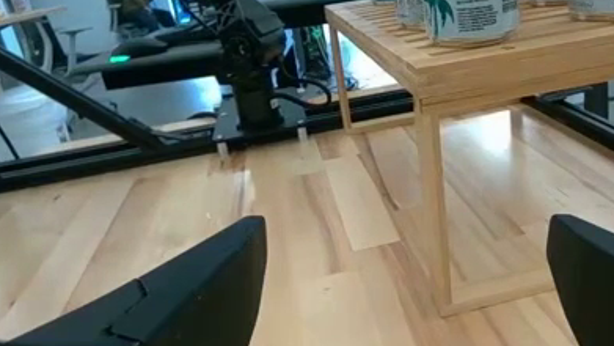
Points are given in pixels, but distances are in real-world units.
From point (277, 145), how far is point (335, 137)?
0.258ft

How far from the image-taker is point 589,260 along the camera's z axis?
8.5 centimetres

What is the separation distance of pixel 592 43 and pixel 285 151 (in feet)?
1.436

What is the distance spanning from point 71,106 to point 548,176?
0.561m

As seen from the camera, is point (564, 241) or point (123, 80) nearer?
point (564, 241)

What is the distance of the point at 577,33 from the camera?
0.914 ft

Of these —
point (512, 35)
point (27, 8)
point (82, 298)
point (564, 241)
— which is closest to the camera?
point (564, 241)

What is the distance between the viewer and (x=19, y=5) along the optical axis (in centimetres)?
290.9

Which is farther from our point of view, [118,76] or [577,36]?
[118,76]

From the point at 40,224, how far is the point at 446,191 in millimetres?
440

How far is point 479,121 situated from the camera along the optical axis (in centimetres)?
63.9

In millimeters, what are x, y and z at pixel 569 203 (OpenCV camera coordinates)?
(229, 27, 422)

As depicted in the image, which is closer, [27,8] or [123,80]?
[123,80]

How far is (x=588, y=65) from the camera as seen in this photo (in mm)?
271

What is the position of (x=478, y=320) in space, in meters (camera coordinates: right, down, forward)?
(0.112, 0.095, 0.324)

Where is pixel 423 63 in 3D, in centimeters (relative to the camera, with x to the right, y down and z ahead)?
(6.4, -6.0, 26.9)

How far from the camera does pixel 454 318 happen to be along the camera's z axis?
0.330 metres

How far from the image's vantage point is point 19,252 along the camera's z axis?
53.5cm

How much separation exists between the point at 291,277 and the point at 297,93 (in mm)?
420

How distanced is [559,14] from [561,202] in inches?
6.82

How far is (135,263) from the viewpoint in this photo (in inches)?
18.64

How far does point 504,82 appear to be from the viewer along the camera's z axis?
0.887 ft

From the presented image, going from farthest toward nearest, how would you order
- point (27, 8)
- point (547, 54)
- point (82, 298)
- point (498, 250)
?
point (27, 8)
point (82, 298)
point (498, 250)
point (547, 54)
